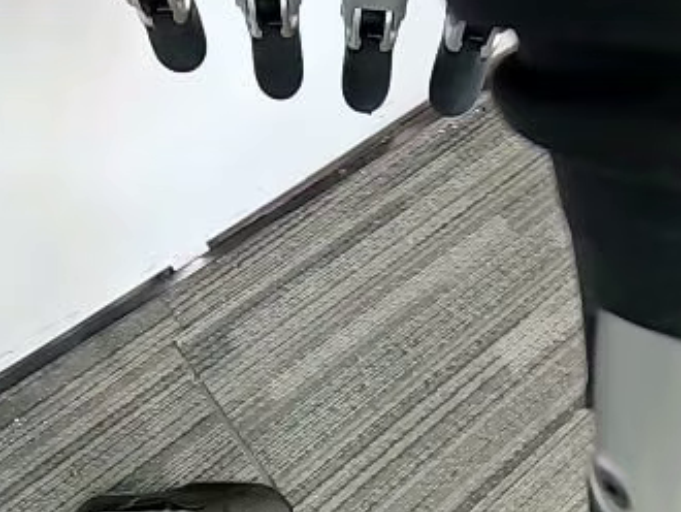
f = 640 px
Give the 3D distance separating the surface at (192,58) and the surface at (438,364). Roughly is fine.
Approximately 0.49 metres
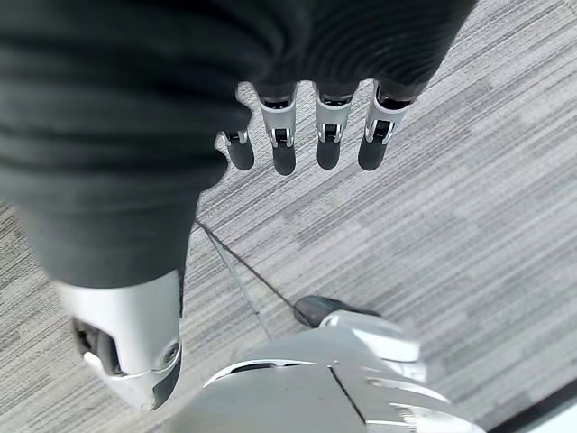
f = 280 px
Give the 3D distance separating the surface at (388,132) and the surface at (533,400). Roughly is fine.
Approximately 0.64 metres
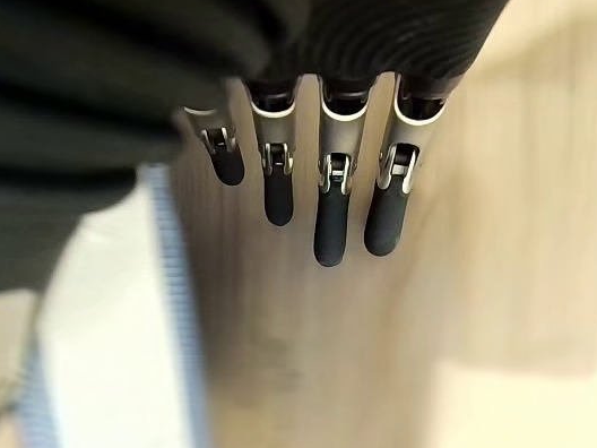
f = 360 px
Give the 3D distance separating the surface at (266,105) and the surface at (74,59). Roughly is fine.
Approximately 0.07 metres
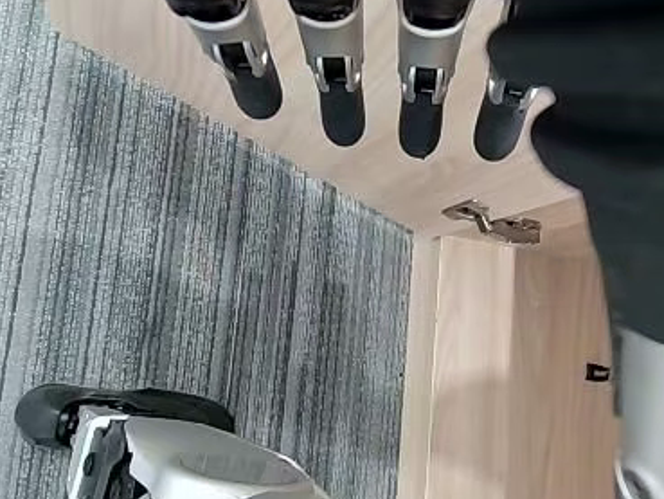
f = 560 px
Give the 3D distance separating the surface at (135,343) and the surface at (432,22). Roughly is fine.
Approximately 0.47 metres
